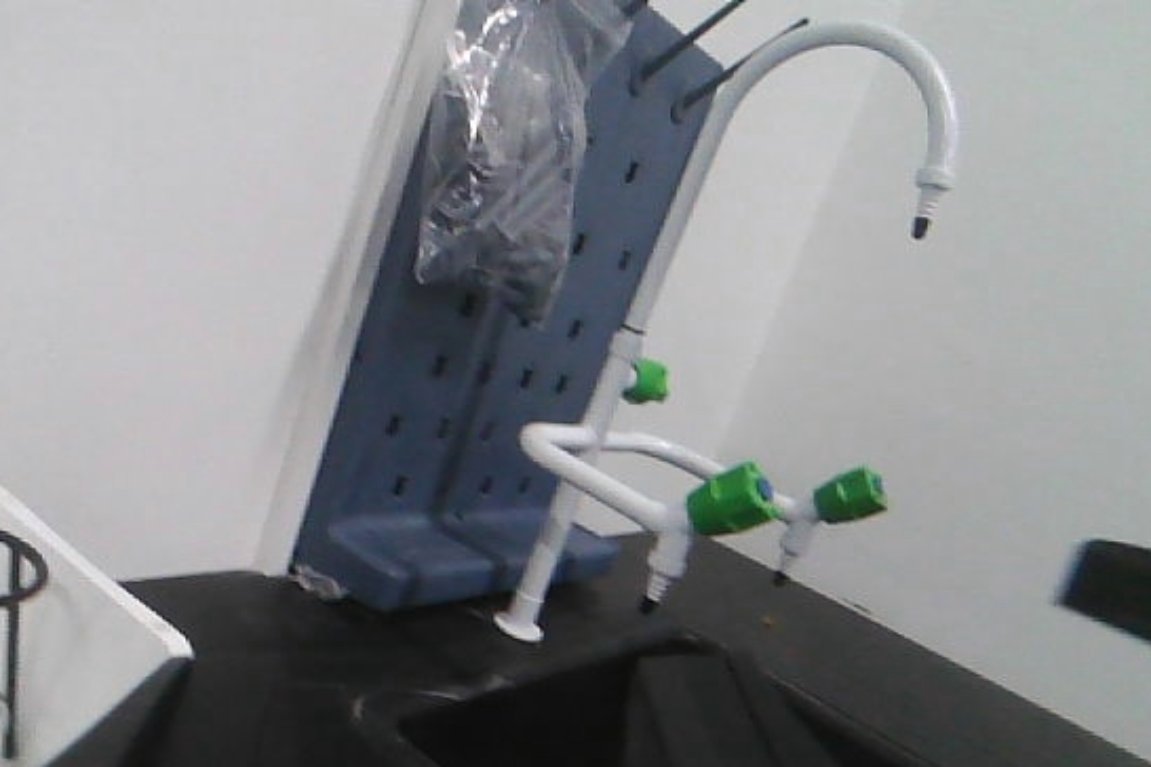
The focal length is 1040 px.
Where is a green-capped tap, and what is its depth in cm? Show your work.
Pixel: (728, 504)
Edge pixels: (690, 520), (770, 486)
Span in the image = √((770 - 690)² + (520 - 486)²) = 87 px
Real span ≈ 5.5 cm
Depth = focal length · real span / span in the image = 1040 · 5.5 / 87 = 65.7 cm
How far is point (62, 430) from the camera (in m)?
0.67
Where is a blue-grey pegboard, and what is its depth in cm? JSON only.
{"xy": [428, 504], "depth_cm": 96.2}
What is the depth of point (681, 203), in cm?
83.3
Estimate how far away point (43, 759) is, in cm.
51.1
